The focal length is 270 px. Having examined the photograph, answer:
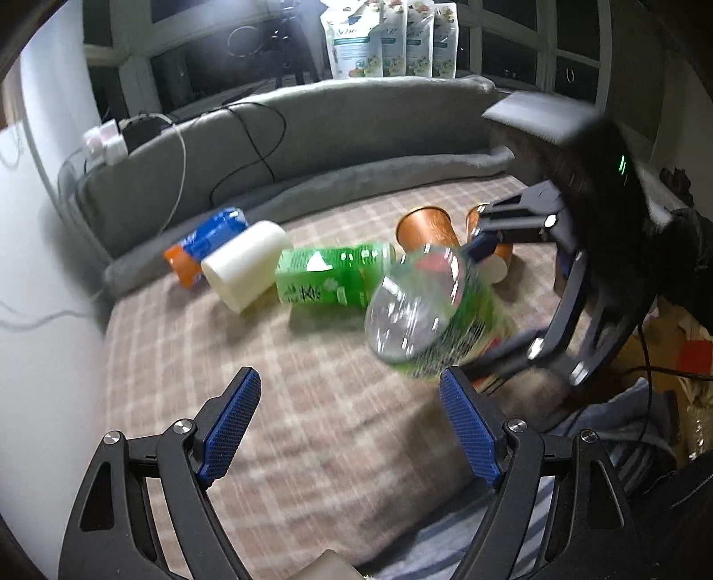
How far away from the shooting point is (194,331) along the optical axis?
0.286 meters

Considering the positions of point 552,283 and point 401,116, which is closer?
point 552,283

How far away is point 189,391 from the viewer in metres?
0.235

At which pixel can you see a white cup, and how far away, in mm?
[245, 268], 266 mm

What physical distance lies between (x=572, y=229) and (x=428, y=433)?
0.604 ft

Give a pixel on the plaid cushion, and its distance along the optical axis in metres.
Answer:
(268, 357), 0.260 metres

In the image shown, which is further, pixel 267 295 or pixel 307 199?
pixel 307 199

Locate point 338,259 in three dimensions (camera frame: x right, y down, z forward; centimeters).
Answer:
(-1.4, -3.6, 26.1)

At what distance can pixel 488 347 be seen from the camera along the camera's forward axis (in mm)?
141

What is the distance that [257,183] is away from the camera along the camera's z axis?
0.395 m

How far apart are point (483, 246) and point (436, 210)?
0.122 meters

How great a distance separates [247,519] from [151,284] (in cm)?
36.6

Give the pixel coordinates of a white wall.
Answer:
(36, 268)

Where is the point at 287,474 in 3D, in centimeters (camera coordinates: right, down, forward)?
(-5.3, 14.3, 18.4)

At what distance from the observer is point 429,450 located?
0.190 m

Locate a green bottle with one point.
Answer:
(334, 277)

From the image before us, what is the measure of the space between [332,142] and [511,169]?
19.49 inches

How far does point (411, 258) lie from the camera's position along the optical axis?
170 millimetres

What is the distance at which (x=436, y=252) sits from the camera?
15.6cm

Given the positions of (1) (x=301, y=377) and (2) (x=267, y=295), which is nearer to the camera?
(1) (x=301, y=377)

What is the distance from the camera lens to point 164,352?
268mm
